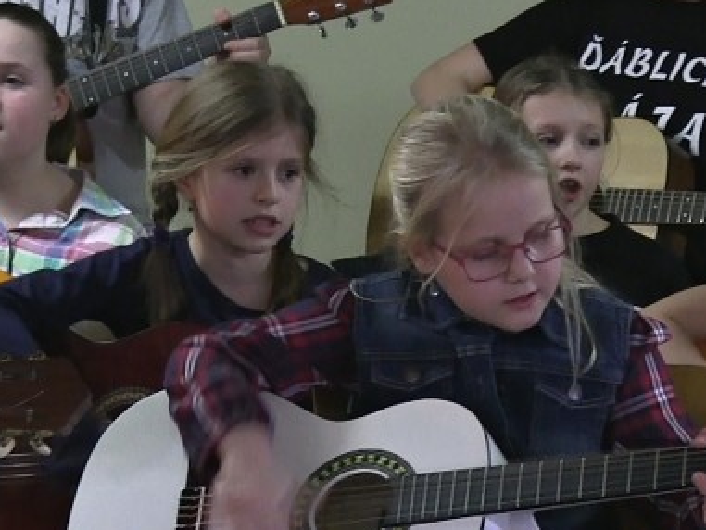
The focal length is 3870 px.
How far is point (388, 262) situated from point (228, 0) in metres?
3.26

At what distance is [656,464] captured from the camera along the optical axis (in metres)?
4.07

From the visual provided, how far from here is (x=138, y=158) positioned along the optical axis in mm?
7115

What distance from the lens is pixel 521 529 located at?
165 inches

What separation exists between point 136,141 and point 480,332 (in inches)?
107

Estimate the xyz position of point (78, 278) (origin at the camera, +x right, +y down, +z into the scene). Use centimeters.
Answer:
(-39, 2, 549)

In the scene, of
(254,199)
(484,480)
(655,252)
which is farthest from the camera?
(655,252)

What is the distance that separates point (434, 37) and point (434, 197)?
12.0 feet

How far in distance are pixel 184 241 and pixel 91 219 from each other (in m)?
0.77

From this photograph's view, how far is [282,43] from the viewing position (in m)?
8.15

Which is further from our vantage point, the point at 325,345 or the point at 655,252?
the point at 655,252

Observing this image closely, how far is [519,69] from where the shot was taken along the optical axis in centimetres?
652

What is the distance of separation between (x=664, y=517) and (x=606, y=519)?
95 millimetres

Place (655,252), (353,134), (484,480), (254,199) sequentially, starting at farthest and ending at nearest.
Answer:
(353,134)
(655,252)
(254,199)
(484,480)

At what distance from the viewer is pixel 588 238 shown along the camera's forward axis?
645cm

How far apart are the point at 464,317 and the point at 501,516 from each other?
0.38 m

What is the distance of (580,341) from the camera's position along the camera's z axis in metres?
4.40

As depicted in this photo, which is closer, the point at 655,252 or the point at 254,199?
the point at 254,199

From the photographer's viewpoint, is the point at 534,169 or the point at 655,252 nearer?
the point at 534,169

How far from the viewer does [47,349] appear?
5.37 metres

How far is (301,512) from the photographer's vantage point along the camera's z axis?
4365mm

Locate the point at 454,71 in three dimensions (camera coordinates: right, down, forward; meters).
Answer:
(0.19, -0.36, 7.20)

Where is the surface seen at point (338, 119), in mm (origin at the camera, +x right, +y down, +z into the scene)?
(-31, -307, 8166)
